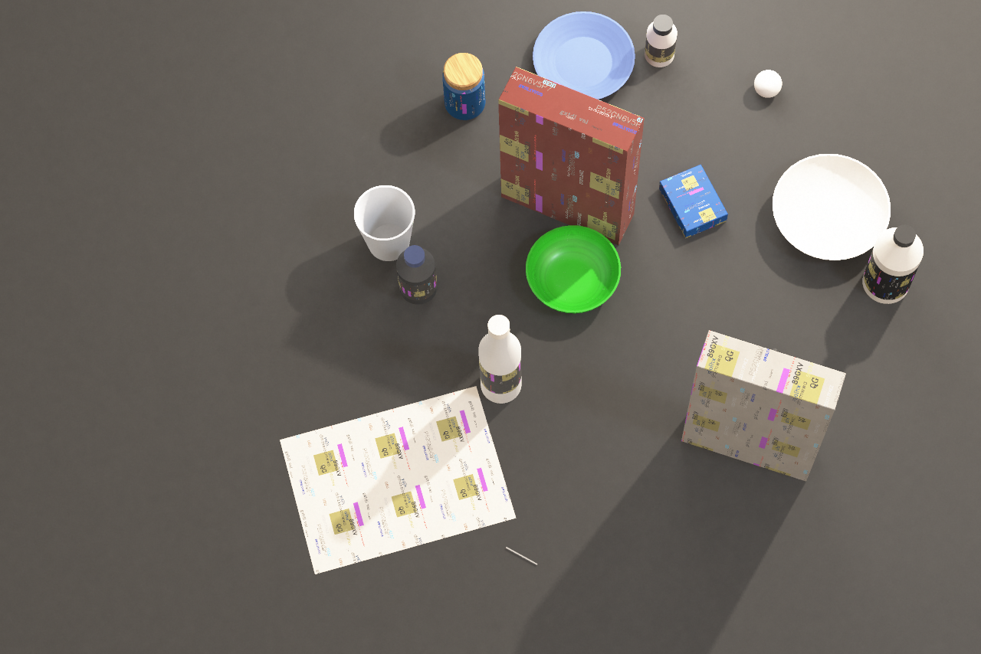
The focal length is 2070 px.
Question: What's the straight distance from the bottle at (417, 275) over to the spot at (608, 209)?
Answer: 0.30 m

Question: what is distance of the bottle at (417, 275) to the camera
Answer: 3.01 m

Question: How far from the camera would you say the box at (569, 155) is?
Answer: 2.92 m

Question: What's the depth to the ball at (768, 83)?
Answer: 3.18 m

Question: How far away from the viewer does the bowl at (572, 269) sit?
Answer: 3.10 m

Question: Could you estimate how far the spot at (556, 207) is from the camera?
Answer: 3.10 m

